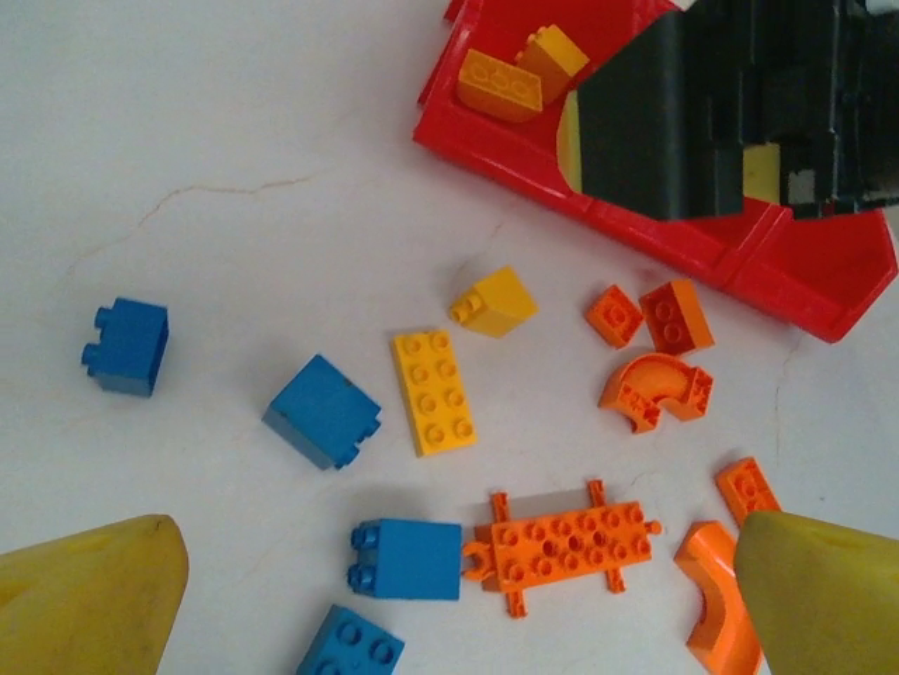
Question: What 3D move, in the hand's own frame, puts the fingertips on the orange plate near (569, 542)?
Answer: 5.9 centimetres to the right, 14.6 centimetres down and 14.1 centimetres forward

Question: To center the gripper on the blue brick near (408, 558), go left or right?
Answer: left

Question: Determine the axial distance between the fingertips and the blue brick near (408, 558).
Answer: ~9.9 centimetres

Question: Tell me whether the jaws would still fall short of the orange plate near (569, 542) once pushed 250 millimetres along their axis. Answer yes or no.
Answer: no

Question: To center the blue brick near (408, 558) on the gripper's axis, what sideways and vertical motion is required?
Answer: 2.0 centimetres to the left and 11.2 centimetres down

